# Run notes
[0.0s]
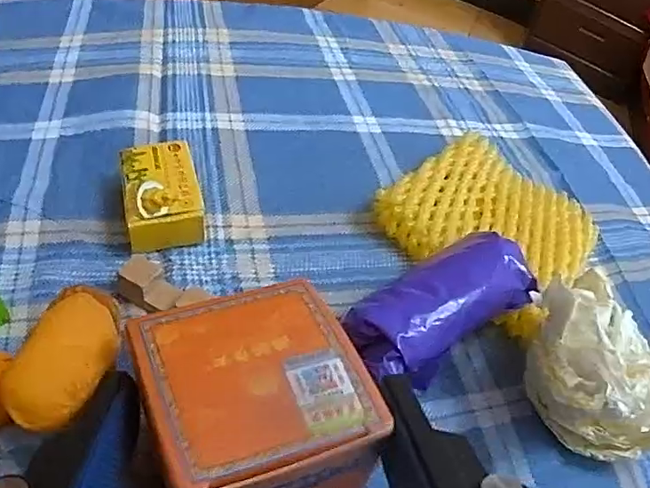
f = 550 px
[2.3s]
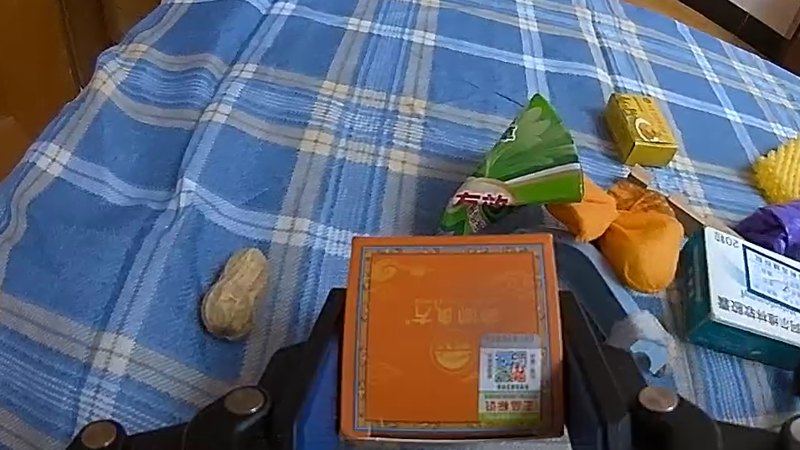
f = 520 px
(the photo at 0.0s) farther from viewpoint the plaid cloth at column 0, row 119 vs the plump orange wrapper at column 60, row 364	the plaid cloth
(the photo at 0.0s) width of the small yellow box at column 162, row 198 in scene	2.8 cm
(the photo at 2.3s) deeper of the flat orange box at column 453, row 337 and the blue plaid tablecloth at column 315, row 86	the blue plaid tablecloth
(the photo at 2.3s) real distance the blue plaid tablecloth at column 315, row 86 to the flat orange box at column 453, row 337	17.1 cm
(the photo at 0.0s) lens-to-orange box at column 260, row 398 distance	10.3 cm
